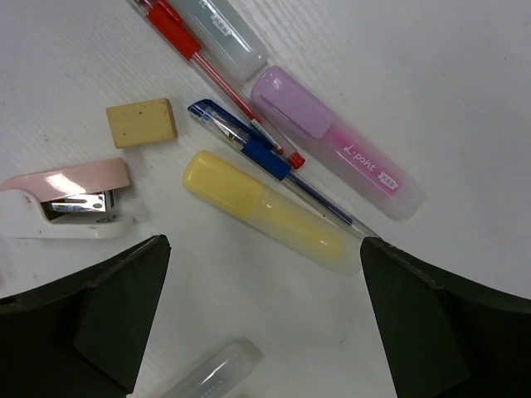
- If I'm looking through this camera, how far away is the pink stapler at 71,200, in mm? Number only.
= 168
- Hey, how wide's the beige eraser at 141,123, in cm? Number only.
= 2.2
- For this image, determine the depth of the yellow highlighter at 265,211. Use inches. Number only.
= 7.1
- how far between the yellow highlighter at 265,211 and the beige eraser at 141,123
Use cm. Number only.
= 8.1
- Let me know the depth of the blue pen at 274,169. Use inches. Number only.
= 7.3
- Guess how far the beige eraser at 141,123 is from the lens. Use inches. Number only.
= 6.7
